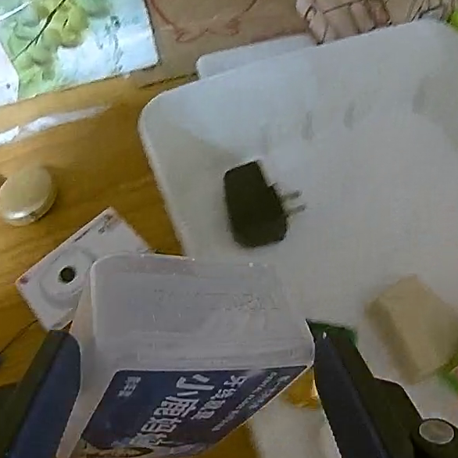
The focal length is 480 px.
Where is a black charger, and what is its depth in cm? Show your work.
Location: (255, 205)
Edge pixels: (252, 161), (272, 244)
Apparent span = √((272 - 252)² + (244 - 161)²) = 85 px
Physical span ≈ 6.1 cm
Distance = focal length · physical span / apparent span = 480 · 6.1 / 85 = 34.4 cm
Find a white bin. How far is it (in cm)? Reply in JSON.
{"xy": [169, 130], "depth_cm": 31.9}
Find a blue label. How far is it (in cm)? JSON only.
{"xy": [179, 414], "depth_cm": 12.4}
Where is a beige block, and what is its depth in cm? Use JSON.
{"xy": [415, 326], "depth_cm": 25.4}
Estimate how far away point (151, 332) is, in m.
0.105
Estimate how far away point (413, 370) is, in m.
0.245
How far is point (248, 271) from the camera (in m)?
0.127
